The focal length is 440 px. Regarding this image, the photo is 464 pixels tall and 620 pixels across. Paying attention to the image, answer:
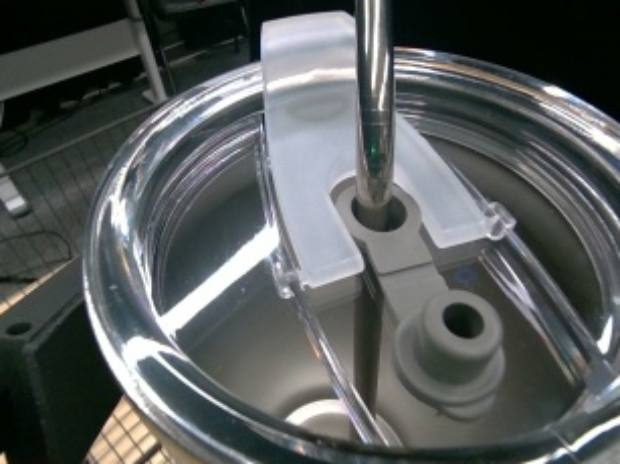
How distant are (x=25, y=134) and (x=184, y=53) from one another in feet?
2.75

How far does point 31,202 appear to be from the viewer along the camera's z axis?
1.61m

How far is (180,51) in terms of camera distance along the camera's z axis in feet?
7.39

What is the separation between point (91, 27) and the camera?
184.8 centimetres

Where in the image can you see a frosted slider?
[318,140]

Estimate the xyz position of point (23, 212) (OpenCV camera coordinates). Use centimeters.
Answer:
(-100.6, -6.7, 156.1)

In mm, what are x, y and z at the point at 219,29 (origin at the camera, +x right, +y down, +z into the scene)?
(-470, -1053, 2278)

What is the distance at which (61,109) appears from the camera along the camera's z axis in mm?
2109

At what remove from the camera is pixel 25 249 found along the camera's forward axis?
144.1 cm

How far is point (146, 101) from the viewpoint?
2.14 meters

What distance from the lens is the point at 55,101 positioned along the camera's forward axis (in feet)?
6.80

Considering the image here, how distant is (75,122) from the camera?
203.5 centimetres
